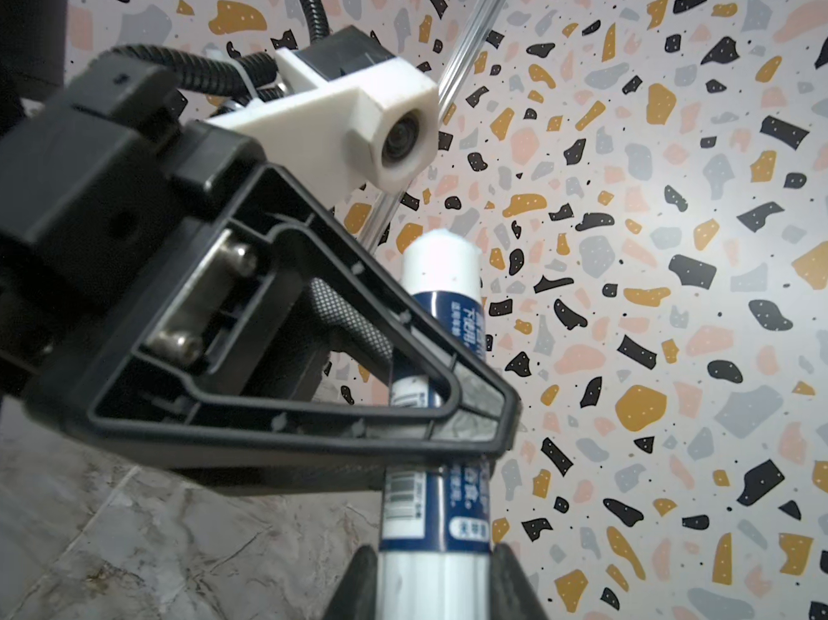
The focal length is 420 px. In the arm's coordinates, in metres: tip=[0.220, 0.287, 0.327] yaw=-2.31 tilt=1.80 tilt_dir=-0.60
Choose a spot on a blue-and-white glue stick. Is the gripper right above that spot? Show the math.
Blue-and-white glue stick: pixel (432, 586)
Where the gripper would land: (428, 565)
Error right in the picture ~ -0.003 m
Error up in the picture ~ -0.012 m
Picture right, in the arm's axes = (cos(yaw), sin(yaw)) = (cos(-2.31), sin(-2.31)) = (-0.674, -0.739)
Picture up, in the arm's axes = (-sin(yaw), cos(yaw)) = (0.739, -0.674)
Move = error right * picture right + error up * picture up = -0.003 * (-0.674, -0.739) + (-0.012) * (0.739, -0.674) = (-0.007, 0.010) m
New position = tip + move = (0.220, 0.287) + (-0.007, 0.010) = (0.213, 0.297) m
Length of the move = sqrt((-0.007)**2 + 0.010**2) = 0.012 m
Lined up (within 0.02 m)? 0.012 < 0.02, so yes
